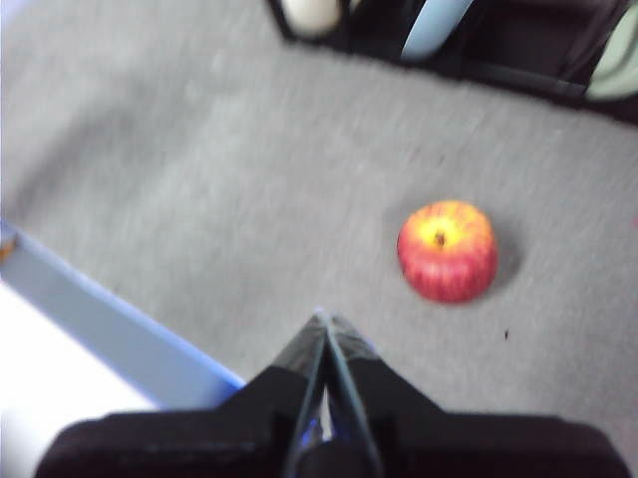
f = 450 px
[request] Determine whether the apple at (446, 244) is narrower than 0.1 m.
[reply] Yes.
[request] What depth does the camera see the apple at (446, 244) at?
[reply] 0.309 m.
